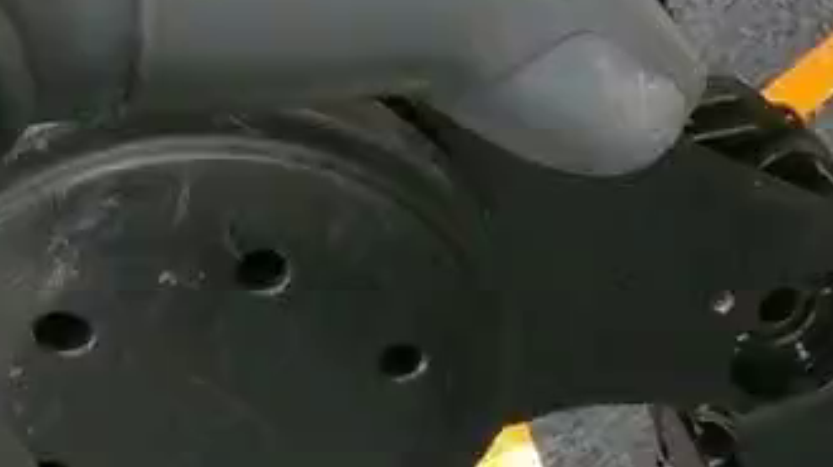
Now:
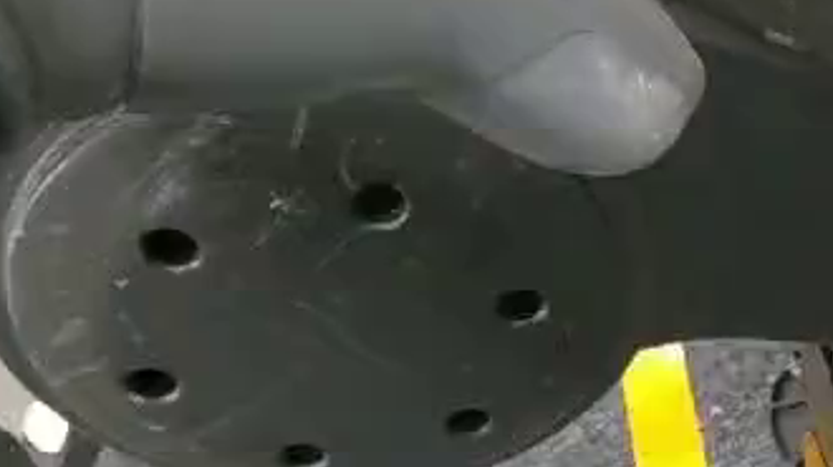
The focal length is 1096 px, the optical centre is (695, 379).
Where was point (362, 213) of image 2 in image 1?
[246, 281]
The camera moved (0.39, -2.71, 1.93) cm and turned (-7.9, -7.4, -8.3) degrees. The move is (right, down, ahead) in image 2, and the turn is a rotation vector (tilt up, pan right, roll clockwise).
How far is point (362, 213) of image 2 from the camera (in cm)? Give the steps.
Match in image 1: (246, 281)
Lens distortion: small
With the camera's turn undone = (246, 281) rotated by (7.9, 7.4, 8.3) degrees = (423, 80)
Parallax in y = 80 − 213 = -133 px
Pixels from centre = 80 − 379 = -299 px
Depth = (focal length × move down − pixels from centre × move ahead) ÷ parallax = (1096 × (-2.71) − (-299) × 1.93) ÷ (-133) = (-2970.16 − (-577.07)) ÷ (-133) = -2393.09 ÷ (-133) = 18.0 cm
